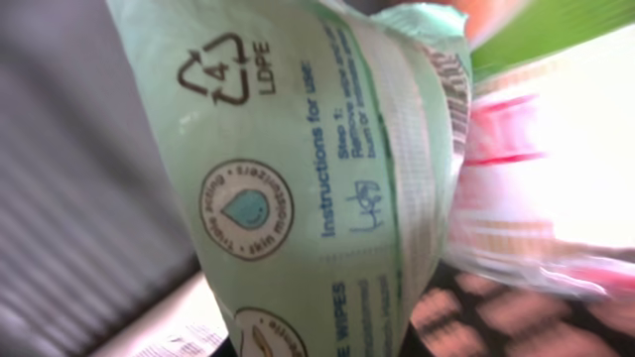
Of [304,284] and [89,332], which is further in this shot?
[89,332]

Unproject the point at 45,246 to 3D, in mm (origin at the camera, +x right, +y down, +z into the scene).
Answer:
(-164, 40, 190)

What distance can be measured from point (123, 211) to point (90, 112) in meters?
0.057

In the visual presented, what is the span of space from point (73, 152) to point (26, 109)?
0.030 metres

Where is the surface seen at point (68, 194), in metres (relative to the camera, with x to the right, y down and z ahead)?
(-0.142, 0.009, 0.181)

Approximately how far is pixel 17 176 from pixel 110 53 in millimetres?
91

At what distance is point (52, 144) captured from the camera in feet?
0.565

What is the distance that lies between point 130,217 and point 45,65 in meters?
0.088

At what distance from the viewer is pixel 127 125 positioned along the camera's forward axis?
0.169 metres

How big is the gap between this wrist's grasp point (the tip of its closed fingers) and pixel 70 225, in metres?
0.171

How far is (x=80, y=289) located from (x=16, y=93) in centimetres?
11.8

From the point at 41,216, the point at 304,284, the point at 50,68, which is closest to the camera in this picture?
the point at 304,284

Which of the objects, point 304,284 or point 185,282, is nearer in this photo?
point 304,284

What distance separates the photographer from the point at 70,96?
0.540 ft

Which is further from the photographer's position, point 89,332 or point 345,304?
point 89,332

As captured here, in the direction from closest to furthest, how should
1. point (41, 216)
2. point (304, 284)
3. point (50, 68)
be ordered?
point (304, 284) → point (50, 68) → point (41, 216)

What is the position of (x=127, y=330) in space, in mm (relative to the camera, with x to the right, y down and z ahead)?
(-124, 98, 206)

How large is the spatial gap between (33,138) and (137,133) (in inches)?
2.23

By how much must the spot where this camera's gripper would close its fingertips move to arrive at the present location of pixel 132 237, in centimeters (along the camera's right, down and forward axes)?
(-10.9, 0.0, 9.3)

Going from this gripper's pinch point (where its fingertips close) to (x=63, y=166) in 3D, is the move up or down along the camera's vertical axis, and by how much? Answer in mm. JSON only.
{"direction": "up", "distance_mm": 41}

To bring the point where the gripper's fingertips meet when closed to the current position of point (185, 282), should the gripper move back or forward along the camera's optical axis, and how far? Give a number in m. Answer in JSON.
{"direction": "forward", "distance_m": 0.102}

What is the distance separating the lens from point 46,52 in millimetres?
158

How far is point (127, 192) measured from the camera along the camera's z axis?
0.592ft

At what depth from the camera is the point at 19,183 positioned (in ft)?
0.586

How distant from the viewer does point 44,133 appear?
0.170 meters

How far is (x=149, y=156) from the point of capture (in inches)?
6.86

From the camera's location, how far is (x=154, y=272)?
19.5cm
